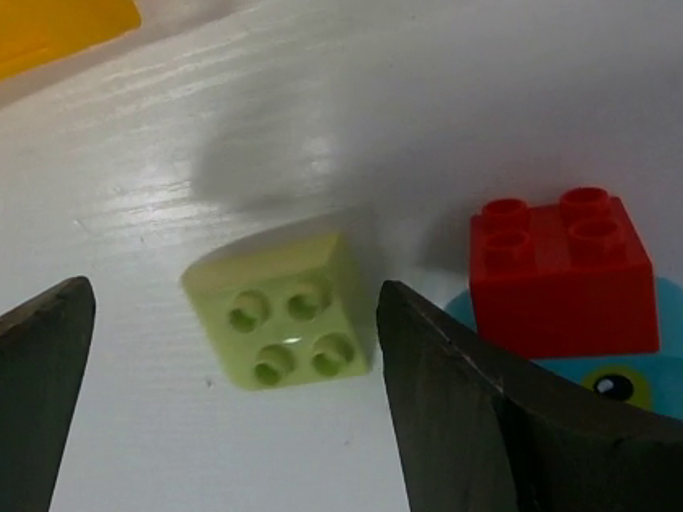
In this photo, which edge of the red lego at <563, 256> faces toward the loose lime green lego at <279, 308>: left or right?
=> left
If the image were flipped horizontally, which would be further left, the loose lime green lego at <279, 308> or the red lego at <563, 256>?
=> the red lego
